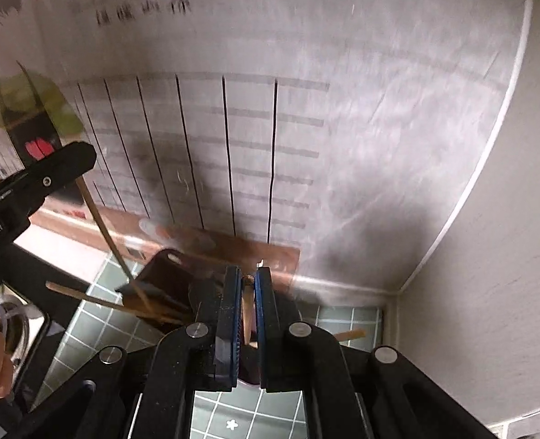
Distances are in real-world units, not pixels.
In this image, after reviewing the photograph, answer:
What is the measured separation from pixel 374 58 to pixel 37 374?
562 millimetres

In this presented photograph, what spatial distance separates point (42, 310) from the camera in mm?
321

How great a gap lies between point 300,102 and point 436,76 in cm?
10.5

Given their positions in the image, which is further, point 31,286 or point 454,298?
point 31,286

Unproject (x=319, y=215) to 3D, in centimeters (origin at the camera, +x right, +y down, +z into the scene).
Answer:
(4.9, -0.4, 27.6)

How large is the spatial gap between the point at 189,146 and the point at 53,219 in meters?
0.392

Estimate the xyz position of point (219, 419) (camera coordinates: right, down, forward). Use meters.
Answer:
(-0.057, 0.250, 0.280)

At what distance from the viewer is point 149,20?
15.9cm

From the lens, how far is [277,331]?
0.083m

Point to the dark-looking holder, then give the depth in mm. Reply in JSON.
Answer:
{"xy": [167, 280], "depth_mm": 315}

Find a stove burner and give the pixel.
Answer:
[12,326]

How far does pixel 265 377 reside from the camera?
0.069 m

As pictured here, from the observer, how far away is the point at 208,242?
1.157 feet

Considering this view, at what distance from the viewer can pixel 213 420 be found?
10.96 inches

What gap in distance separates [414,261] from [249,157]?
22.1cm

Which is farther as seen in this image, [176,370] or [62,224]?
[62,224]

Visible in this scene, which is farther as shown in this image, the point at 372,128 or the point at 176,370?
the point at 372,128

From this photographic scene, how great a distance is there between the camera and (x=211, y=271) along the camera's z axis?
0.333m

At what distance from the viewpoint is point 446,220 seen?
24.2 cm
